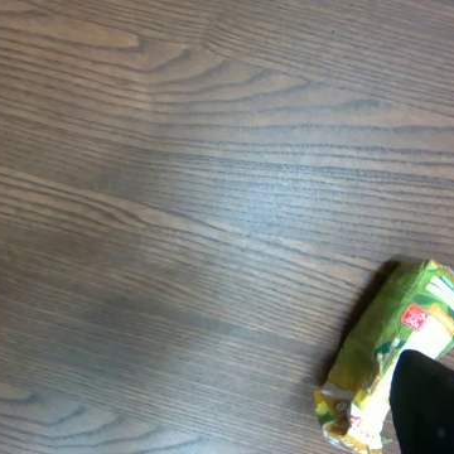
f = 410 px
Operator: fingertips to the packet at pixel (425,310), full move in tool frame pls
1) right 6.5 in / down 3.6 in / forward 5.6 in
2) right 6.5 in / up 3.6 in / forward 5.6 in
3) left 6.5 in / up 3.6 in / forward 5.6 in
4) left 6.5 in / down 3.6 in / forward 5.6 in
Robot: 1
